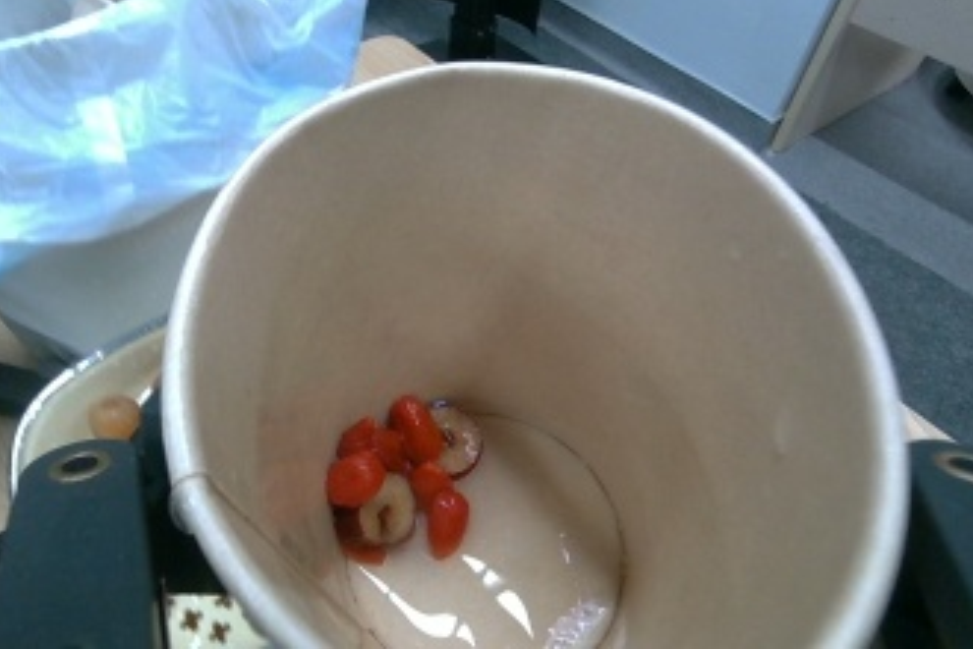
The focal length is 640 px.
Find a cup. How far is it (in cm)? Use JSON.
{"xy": [629, 237], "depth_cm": 10.9}
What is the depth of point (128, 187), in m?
0.22
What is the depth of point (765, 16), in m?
1.37
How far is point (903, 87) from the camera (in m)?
1.67
